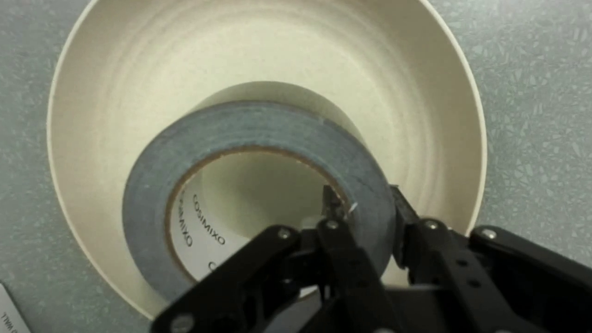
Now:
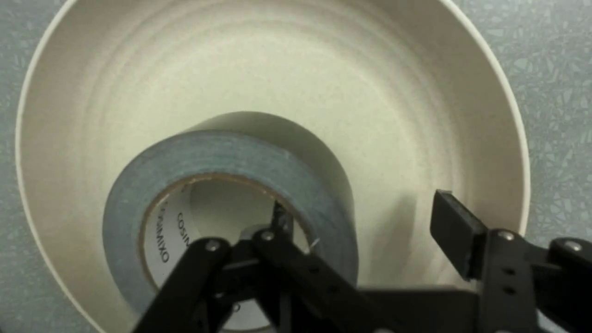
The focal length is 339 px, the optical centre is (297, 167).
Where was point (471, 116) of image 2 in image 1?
[440, 91]
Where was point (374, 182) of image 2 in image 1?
hidden
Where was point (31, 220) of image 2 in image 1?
[63, 199]
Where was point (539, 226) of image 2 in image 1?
[506, 190]
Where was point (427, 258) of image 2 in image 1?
hidden
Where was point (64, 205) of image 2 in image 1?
[91, 187]
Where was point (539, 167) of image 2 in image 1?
[502, 135]
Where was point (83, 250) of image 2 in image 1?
[107, 228]
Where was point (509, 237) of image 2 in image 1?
on the gripper
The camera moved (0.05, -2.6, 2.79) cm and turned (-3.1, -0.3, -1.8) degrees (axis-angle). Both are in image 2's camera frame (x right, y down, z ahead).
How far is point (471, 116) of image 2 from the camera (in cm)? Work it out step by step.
Same point in image 1: (440, 91)
Lens distortion: small
Without the rotation = (440, 91) rotated by (3.1, 0.3, 1.8) degrees = (447, 76)
Shift in y = 76 − 116 = -40 px
Pixels from centre = 76 − 167 = -91 px
Depth = (focal length × move down − pixels from centre × move ahead) ÷ shift = (339 × (-2.6) − (-91) × 2.79) ÷ (-40) = (-881.4 − (-253.89)) ÷ (-40) = -627.51 ÷ (-40) = 15.7 cm
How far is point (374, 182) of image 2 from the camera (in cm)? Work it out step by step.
Same point in image 1: hidden, so can't triangulate
Depth by eye ≈ 18.6 cm
